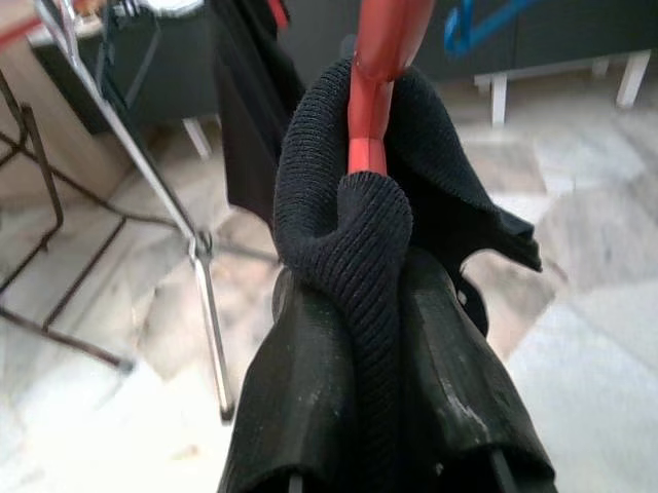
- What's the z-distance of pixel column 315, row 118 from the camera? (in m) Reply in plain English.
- The camera sees pixel column 315, row 118 at a depth of 0.096 meters.
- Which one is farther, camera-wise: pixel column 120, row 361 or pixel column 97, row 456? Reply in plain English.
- Of the pair pixel column 120, row 361 and pixel column 97, row 456, the one farther out is pixel column 120, row 361.
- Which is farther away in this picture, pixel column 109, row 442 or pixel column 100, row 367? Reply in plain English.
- Measured from the camera, the farther of pixel column 109, row 442 and pixel column 100, row 367 is pixel column 100, row 367.
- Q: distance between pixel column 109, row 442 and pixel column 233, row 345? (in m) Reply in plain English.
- Pixel column 233, row 345 lies at a distance from pixel column 109, row 442 of about 0.326 meters.
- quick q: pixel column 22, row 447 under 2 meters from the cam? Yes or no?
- yes
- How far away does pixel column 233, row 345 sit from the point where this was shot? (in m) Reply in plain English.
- From the viewpoint of this photo, pixel column 233, row 345 is 1.016 meters away.
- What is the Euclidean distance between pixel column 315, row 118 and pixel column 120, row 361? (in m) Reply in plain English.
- As the crow flies, pixel column 315, row 118 to pixel column 120, row 361 is 1.108 meters.
